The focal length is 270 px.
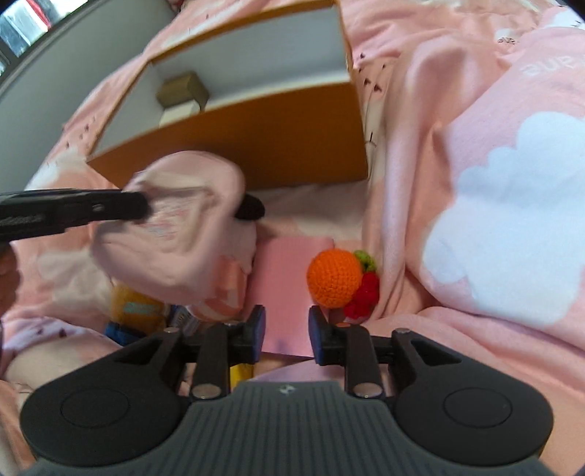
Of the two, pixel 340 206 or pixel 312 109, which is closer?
pixel 312 109

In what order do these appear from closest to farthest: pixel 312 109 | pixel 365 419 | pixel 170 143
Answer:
1. pixel 365 419
2. pixel 312 109
3. pixel 170 143

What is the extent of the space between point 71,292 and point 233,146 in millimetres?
250

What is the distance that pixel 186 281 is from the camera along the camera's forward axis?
15.5 centimetres

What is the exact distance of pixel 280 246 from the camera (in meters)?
0.248

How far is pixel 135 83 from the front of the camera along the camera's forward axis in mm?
302

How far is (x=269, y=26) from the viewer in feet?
0.911

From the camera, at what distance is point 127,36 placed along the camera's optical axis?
1.152m

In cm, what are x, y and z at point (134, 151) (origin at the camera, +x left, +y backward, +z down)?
(15.3, -23.2, -9.5)

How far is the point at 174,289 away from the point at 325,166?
0.169 meters

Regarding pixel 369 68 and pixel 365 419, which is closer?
pixel 365 419

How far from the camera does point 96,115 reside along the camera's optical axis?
1.533 ft

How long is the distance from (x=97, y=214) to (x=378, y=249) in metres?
0.199

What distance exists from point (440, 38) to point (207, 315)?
0.311 m

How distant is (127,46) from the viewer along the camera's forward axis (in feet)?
3.891

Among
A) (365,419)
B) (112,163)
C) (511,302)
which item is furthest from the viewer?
(112,163)

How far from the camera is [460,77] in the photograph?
15.6cm

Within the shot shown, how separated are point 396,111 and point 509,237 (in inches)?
4.65

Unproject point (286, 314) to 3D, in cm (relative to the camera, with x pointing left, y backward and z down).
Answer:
(0.1, -22.6, 5.7)

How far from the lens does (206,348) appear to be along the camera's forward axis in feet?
0.256

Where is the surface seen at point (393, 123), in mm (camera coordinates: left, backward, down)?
(-77, -175, -89)

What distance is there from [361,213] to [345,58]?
24.8 centimetres

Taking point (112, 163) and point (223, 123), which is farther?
point (112, 163)
